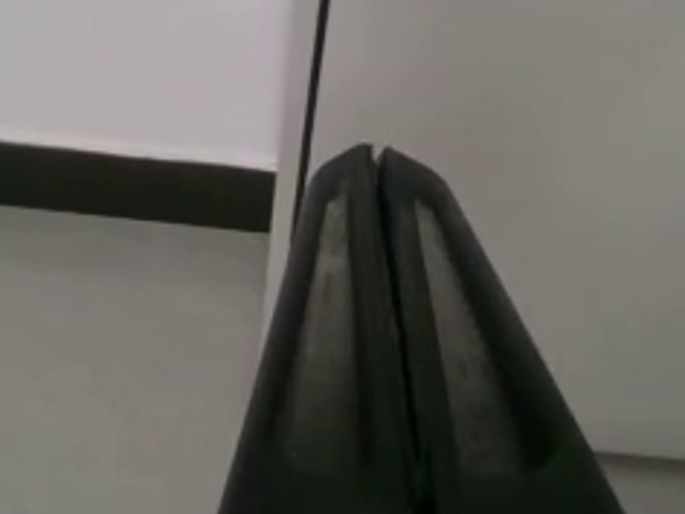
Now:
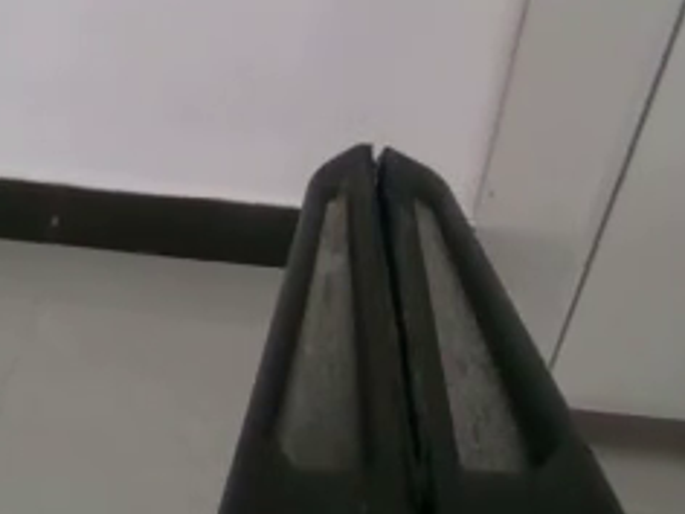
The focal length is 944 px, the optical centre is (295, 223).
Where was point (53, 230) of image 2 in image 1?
out of view
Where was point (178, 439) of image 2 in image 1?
out of view
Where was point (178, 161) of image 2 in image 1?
out of view
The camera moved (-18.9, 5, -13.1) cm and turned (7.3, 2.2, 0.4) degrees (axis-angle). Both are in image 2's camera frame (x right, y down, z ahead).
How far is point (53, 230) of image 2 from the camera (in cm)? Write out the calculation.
Same point in image 1: out of view, so can't triangulate
Estimated depth: about 82.2 cm
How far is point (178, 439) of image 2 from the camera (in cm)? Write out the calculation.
Same point in image 1: out of view, so can't triangulate
Estimated depth: about 70.8 cm
